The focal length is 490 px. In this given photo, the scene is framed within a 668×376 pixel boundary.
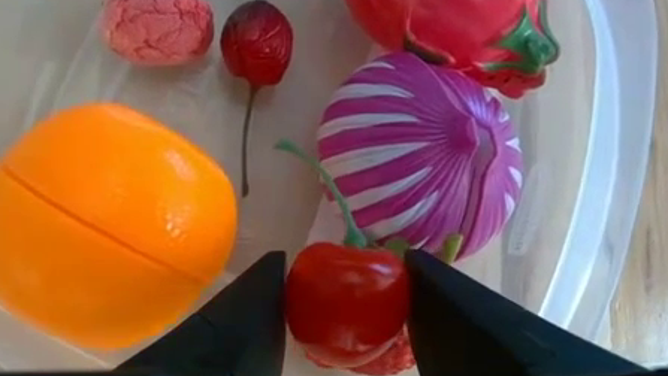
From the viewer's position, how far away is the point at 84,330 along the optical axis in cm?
9.1

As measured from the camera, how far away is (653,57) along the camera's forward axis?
0.673 feet

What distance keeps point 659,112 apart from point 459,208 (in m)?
0.138

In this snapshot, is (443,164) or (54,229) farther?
(443,164)

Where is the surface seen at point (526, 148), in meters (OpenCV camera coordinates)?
(0.070, -0.014, 0.181)

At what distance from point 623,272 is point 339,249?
0.141 metres

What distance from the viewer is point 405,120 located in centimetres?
11.9

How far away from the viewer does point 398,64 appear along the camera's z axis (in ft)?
0.416

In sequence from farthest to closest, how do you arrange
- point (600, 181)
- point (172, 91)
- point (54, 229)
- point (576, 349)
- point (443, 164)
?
point (600, 181) > point (172, 91) > point (443, 164) > point (54, 229) > point (576, 349)

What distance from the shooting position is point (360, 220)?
0.385 feet

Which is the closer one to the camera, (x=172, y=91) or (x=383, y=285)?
(x=383, y=285)

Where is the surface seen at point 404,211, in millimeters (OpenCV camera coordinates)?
(16, 5, 116)

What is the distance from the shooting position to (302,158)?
15.3 cm

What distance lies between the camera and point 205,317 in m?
0.072

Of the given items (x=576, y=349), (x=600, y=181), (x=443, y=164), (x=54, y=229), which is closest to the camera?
(x=576, y=349)

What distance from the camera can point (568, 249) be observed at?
0.593 feet

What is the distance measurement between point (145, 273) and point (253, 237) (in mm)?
56

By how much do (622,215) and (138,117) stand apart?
0.581 ft

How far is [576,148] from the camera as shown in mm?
188

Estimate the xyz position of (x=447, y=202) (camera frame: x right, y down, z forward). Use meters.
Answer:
(0.026, 0.003, 0.116)

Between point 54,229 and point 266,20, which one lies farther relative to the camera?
point 266,20

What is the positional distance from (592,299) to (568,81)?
8.2cm
